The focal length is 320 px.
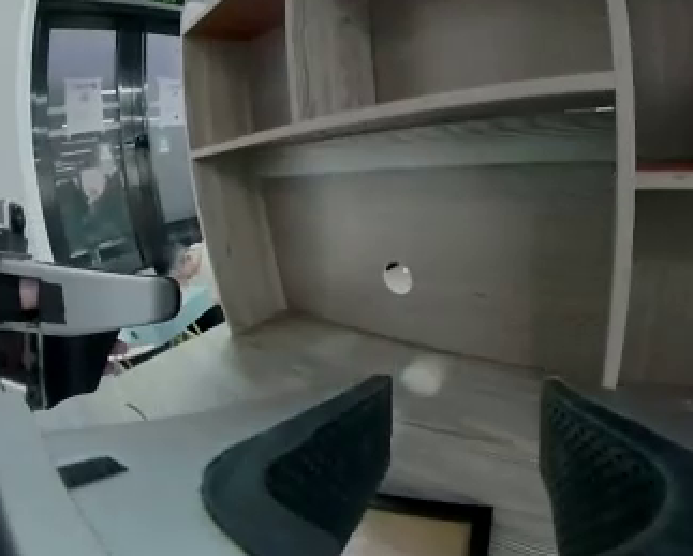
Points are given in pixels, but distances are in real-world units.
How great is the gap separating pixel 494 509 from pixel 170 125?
358.2cm

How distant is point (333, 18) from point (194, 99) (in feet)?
1.019

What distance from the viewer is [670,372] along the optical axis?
0.833 feet

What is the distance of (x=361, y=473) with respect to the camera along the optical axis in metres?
0.089

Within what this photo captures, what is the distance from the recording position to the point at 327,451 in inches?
3.07

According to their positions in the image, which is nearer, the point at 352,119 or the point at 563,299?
the point at 352,119

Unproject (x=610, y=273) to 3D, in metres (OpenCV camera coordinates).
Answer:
(0.276, 0.005, 0.269)

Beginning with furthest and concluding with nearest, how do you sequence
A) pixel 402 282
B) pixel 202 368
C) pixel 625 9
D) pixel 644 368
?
pixel 202 368
pixel 402 282
pixel 644 368
pixel 625 9

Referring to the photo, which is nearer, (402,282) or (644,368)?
(644,368)

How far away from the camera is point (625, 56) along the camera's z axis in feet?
0.368

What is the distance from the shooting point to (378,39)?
36.6 centimetres

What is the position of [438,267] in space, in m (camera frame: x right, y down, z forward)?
(0.123, -0.013, 0.428)

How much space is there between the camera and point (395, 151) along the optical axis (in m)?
0.390

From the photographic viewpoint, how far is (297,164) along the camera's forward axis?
534 mm

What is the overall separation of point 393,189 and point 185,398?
1.417 ft

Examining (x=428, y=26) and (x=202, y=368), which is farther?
(x=202, y=368)

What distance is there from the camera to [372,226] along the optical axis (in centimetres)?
48.4

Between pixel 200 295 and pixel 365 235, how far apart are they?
24.63 inches

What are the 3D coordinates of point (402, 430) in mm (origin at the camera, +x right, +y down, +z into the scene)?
(54, 174, 360)

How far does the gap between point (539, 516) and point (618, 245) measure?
0.237 m

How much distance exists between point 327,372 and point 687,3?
63.0 cm

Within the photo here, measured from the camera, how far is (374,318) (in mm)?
559

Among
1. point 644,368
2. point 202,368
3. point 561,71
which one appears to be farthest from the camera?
point 202,368
